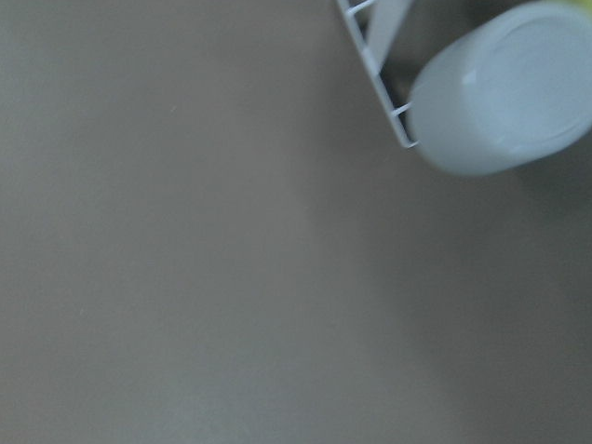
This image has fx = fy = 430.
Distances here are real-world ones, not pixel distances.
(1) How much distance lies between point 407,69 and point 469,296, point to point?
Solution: ~178 mm.
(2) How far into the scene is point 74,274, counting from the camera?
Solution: ~365 mm.
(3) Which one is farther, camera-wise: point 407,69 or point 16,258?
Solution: Point 16,258.
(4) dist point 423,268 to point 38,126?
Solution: ~329 mm.
